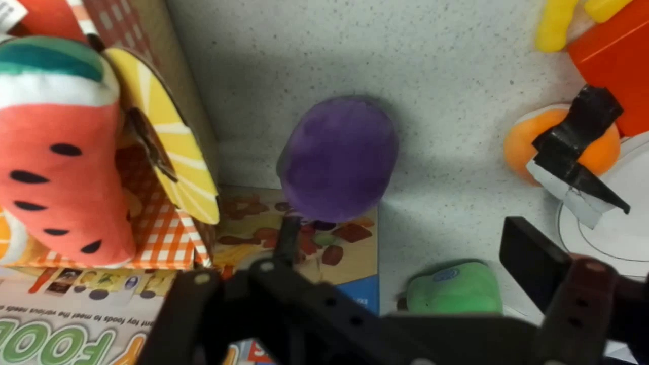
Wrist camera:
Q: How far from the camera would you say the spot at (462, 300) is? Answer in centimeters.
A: ~29.5 cm
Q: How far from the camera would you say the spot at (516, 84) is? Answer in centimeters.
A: ~22.4 cm
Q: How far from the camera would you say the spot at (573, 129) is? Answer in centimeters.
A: ~19.7 cm
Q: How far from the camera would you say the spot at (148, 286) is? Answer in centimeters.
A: ~22.3 cm
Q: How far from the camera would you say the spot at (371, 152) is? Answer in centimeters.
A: ~20.9 cm
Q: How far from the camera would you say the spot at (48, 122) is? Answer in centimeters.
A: ~12.1 cm
